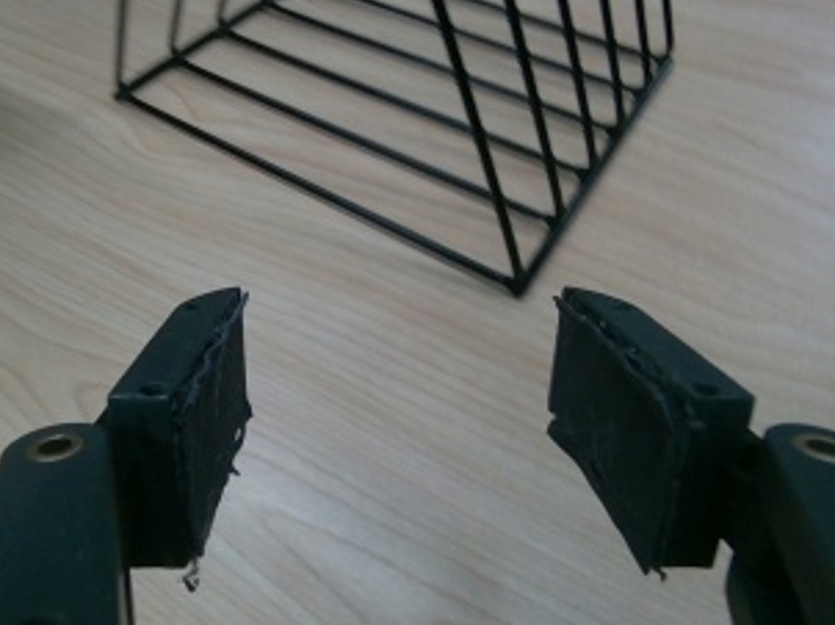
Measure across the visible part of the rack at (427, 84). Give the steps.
Actual size ≈ 18.3 cm
Edge pixels: (178, 128), (629, 128)
Size in pixels = 629 - 178 = 451 px
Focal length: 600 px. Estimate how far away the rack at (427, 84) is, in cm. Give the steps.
Depth = focal length × actual size / size in pixels = 600 × 18.3 / 451 = 24.3 cm
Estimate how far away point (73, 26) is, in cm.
29.9
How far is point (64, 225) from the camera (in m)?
0.217
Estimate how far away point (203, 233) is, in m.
0.213
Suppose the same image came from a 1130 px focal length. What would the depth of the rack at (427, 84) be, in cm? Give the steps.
Depth = focal length × actual size / size in pixels = 1130 × 18.3 / 451 = 45.9 cm
